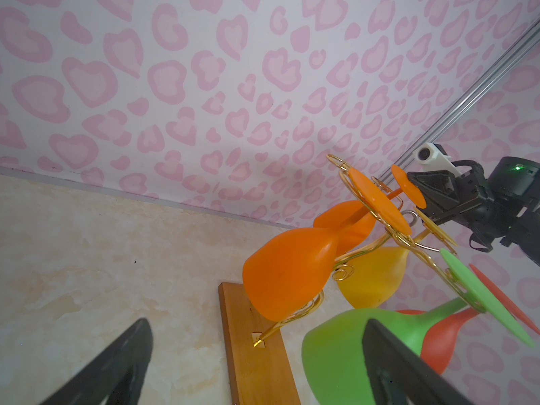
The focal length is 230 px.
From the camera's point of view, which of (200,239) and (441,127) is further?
(441,127)

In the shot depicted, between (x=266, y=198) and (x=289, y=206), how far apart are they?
0.11 meters

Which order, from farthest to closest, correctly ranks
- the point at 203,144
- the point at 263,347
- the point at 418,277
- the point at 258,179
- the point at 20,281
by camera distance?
1. the point at 418,277
2. the point at 258,179
3. the point at 203,144
4. the point at 263,347
5. the point at 20,281

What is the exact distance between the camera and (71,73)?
0.34 m

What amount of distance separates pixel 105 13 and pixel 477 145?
3.206 feet

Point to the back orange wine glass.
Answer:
(408, 186)

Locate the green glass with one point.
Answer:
[335, 353]

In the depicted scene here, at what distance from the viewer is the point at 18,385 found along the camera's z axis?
0.22 meters

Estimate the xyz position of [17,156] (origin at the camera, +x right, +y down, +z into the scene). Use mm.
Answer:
(-449, -78, 372)

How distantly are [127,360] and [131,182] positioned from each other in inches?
19.96

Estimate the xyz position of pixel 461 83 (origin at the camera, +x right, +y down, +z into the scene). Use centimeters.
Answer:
(58.0, -33.7, 73.0)

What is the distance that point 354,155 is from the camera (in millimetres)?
753

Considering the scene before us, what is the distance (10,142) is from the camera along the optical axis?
356 millimetres

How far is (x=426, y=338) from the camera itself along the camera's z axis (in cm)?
27.1

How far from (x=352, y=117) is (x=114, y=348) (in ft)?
2.27

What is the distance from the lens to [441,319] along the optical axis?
20.7 centimetres

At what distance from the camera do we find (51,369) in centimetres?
24.5

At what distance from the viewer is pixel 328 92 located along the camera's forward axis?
56.1cm

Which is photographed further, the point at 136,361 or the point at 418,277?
the point at 418,277
